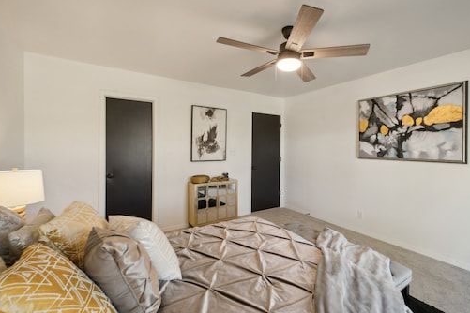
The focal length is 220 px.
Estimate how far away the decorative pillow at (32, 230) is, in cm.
109.8
